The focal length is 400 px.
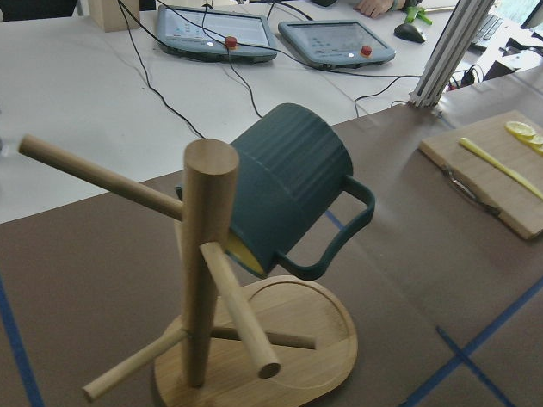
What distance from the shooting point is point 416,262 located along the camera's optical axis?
0.542 m

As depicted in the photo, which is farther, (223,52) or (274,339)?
(223,52)

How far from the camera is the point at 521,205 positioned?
64.8 centimetres

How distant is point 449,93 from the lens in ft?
2.941

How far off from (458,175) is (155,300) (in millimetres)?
527

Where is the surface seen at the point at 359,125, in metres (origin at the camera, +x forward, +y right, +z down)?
(0.739, 0.162, -0.144)

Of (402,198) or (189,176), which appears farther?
(402,198)

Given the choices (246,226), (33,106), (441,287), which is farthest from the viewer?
(33,106)

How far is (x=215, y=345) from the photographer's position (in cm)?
39.9

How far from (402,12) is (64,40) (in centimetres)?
115.8

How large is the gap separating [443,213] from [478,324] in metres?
0.186

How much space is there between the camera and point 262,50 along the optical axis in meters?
1.016

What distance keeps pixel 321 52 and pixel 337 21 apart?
22.8 cm

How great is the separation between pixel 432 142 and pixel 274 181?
575 mm

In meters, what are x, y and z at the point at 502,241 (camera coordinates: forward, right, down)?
(0.603, 0.348, 0.057)

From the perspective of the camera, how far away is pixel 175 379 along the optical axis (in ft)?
1.213

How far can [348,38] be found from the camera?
1.180 metres

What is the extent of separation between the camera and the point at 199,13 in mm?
1085

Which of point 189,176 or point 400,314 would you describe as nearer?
point 189,176

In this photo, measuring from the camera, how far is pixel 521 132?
2.619 feet

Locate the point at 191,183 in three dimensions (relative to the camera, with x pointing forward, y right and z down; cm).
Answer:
(17.5, -3.5, -0.9)

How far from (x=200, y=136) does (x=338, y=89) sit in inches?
16.27

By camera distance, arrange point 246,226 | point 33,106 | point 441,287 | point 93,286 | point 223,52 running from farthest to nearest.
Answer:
point 223,52
point 33,106
point 441,287
point 93,286
point 246,226
